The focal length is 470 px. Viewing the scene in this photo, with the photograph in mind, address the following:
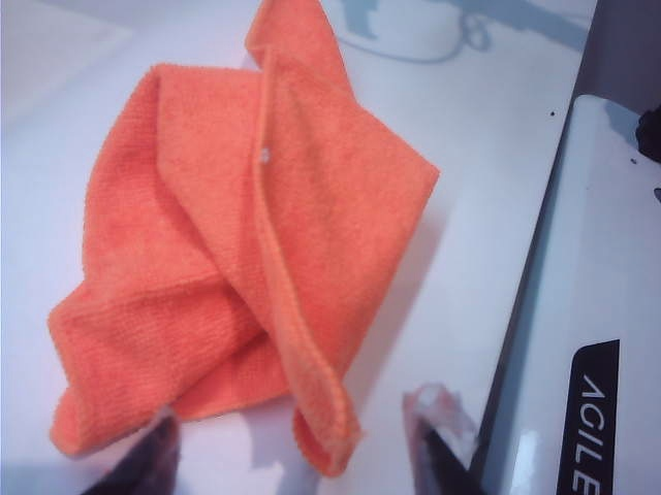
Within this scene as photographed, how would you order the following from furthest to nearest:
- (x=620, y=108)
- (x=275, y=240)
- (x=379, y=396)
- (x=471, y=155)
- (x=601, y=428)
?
(x=620, y=108), (x=471, y=155), (x=601, y=428), (x=379, y=396), (x=275, y=240)

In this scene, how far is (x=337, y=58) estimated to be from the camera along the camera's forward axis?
267mm

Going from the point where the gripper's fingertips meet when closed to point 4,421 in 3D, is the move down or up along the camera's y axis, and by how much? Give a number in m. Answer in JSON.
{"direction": "down", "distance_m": 0.020}

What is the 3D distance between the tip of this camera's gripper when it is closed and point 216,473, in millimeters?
91

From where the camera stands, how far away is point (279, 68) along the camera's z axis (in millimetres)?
186

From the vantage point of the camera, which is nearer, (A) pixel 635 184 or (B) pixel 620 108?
(A) pixel 635 184

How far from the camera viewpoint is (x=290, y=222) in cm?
16.7

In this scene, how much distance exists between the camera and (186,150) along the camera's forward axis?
16.9 cm

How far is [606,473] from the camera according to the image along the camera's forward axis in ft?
0.703

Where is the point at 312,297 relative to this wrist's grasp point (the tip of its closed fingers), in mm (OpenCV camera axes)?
(0, -21, 67)

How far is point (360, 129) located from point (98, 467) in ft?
0.529

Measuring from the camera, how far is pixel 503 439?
0.695ft

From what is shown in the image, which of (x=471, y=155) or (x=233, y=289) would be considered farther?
(x=471, y=155)

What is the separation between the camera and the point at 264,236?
0.150 metres

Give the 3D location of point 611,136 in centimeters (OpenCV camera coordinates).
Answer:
(21.9, -9.1, 38.0)

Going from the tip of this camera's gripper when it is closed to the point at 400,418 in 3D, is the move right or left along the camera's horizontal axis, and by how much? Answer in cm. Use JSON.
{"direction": "right", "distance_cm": 3.5}

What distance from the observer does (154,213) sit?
187 mm

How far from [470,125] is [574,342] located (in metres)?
0.155

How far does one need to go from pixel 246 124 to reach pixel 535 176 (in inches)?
8.39

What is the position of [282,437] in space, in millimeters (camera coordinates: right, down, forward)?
(-22, 73, 180)

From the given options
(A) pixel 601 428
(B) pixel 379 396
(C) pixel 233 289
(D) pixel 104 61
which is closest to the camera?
(C) pixel 233 289

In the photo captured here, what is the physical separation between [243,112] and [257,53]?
46mm

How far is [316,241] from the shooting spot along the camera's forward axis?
6.70 inches

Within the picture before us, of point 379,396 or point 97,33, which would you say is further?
point 97,33

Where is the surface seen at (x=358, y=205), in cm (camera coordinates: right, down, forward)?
(0.8, -1.7, 18.9)

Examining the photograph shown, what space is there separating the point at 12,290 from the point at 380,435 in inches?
6.07

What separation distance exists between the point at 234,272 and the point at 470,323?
0.127 metres
